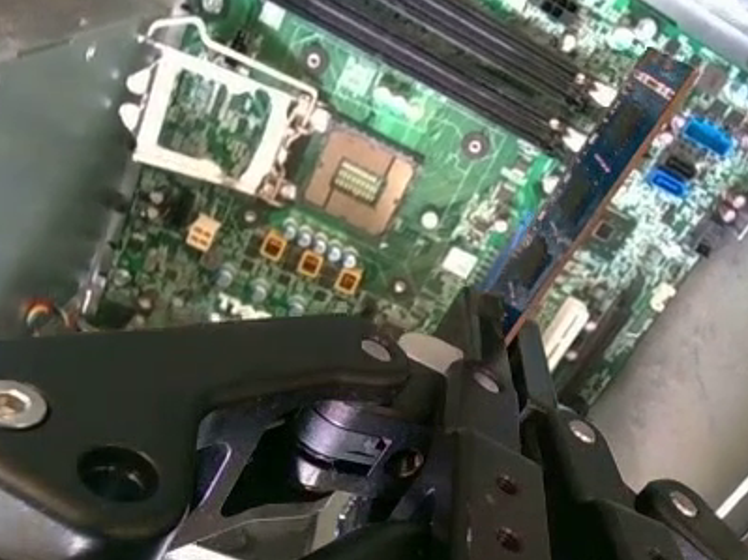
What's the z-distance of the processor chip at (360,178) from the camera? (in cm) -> 32.8 cm
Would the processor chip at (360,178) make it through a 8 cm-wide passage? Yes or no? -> yes
